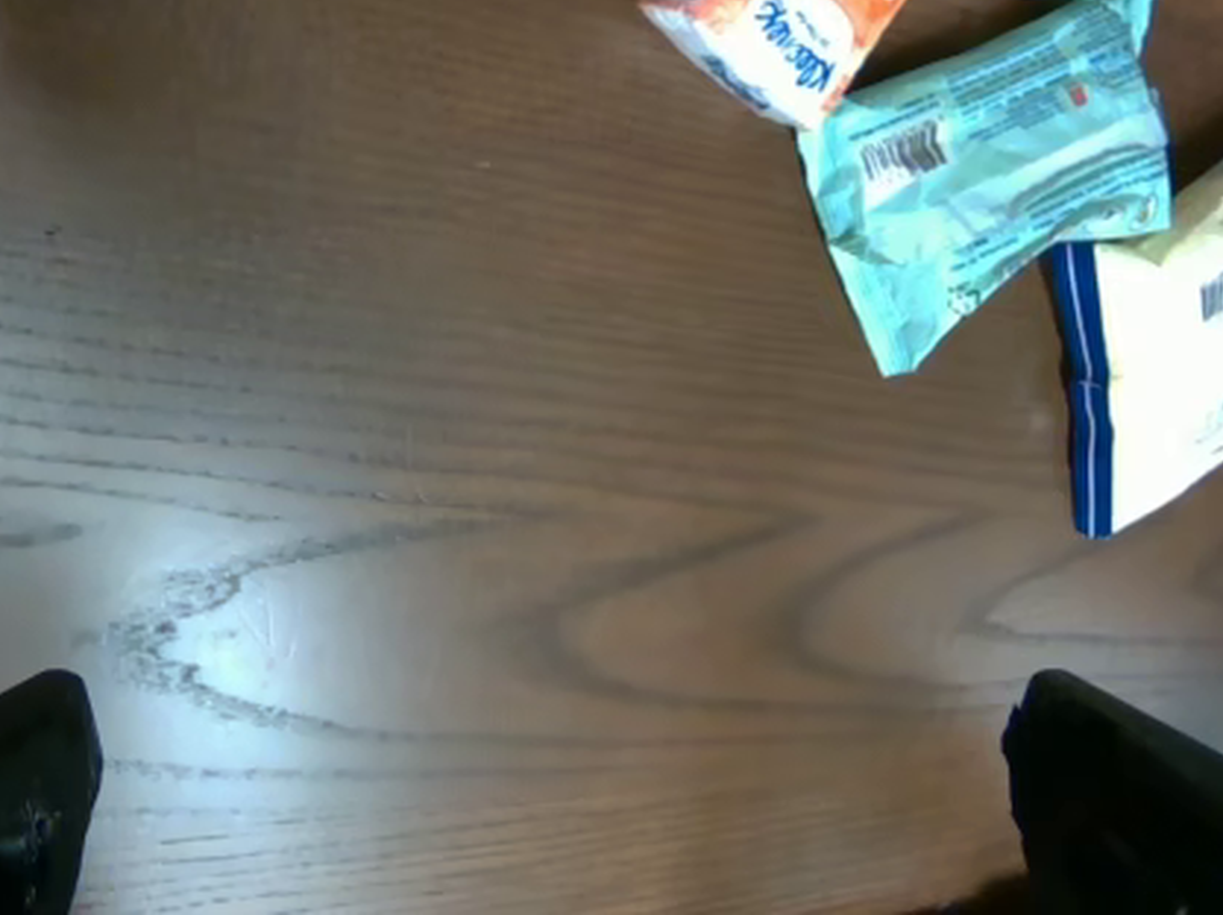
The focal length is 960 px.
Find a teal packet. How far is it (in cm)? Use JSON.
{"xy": [989, 156], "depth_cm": 26.0}
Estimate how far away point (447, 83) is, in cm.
22.8
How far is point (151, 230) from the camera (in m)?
0.213
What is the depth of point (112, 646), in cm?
24.1
